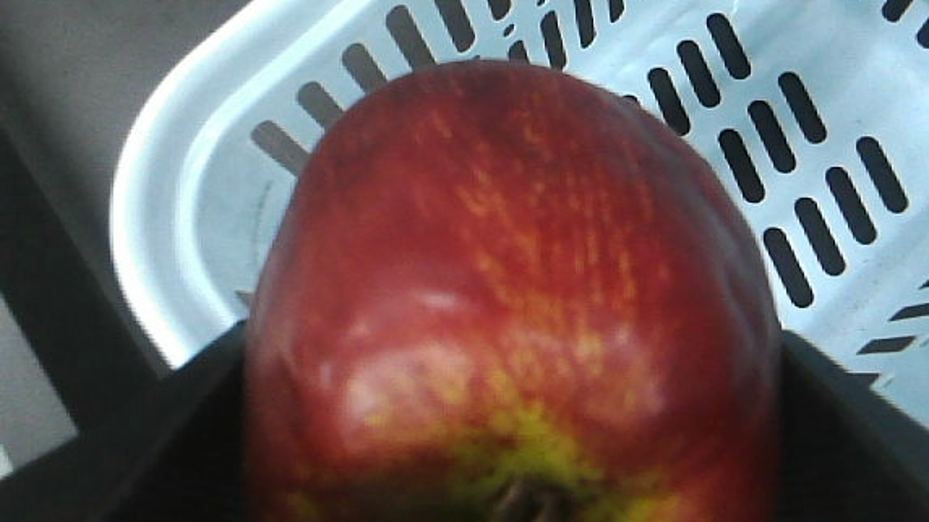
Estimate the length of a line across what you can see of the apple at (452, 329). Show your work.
True span ≈ 6.5 cm
Edges: (247, 329), (777, 329)
Span in the image = 777 − 247 = 530 px
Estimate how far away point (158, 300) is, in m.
0.195
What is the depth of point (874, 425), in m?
0.089
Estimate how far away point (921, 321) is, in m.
0.271
